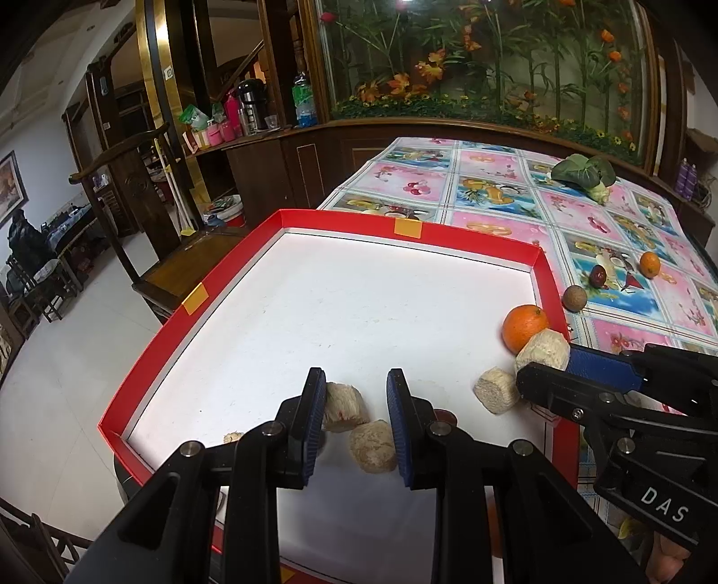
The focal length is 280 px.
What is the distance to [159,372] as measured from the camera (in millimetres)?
157

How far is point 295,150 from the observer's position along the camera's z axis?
49.65 inches

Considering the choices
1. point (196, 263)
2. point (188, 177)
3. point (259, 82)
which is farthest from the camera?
point (188, 177)

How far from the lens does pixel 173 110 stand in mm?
1235

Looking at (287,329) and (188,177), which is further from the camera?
(188,177)

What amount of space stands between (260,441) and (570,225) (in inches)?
15.86

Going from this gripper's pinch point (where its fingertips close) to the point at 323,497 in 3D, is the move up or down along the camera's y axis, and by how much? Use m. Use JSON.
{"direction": "down", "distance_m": 0.059}

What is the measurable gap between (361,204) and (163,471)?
331 mm

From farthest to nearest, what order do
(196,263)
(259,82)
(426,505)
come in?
(259,82)
(196,263)
(426,505)

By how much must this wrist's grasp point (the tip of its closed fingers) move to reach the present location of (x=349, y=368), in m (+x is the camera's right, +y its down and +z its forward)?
(-0.004, 0.004, 0.033)

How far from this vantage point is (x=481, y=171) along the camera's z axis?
1.386 feet

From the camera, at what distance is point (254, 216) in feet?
5.264

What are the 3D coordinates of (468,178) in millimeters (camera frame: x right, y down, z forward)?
(185, -208, 398)

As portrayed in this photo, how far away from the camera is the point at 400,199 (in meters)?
0.345

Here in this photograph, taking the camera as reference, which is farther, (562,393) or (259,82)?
(259,82)

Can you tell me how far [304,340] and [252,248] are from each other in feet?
0.377

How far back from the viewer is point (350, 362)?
0.167 m

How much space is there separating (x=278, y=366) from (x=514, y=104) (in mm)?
1450

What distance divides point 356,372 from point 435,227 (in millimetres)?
144

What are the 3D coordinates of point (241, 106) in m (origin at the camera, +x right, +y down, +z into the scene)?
(-0.716, -1.235, 1.294)

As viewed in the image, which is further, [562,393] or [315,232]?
[315,232]

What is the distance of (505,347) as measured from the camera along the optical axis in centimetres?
16.3

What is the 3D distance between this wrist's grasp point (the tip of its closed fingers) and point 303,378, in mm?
44

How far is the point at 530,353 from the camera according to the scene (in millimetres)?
110

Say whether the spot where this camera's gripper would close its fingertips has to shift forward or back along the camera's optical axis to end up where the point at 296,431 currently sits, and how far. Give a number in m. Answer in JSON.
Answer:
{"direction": "back", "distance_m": 0.052}

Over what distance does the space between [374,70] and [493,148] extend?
98.1 centimetres

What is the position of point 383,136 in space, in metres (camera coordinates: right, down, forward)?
(0.128, -0.809, 1.159)
